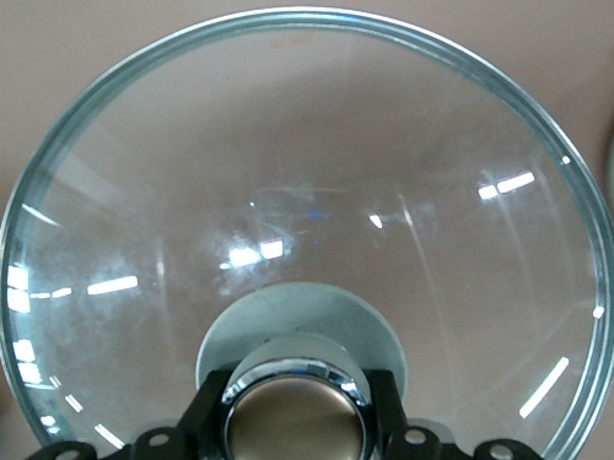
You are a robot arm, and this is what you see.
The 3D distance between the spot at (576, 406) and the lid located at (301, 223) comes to 12 centimeters.
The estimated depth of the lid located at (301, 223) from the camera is 20 centimeters.
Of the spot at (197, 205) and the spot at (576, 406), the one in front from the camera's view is the spot at (576, 406).
